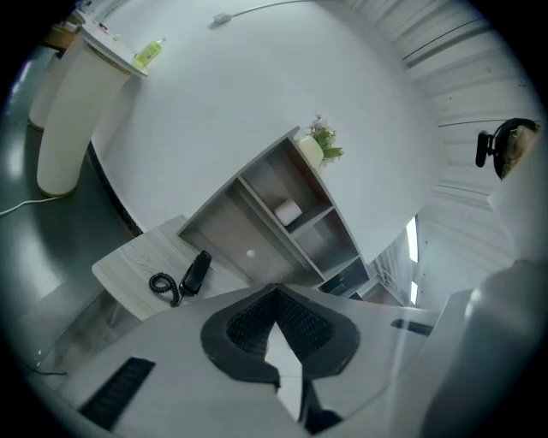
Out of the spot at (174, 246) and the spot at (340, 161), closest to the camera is the spot at (174, 246).
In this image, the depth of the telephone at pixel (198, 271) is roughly 0.349 meters.
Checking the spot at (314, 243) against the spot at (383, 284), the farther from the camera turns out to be the spot at (383, 284).
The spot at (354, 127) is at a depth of 0.532 meters.
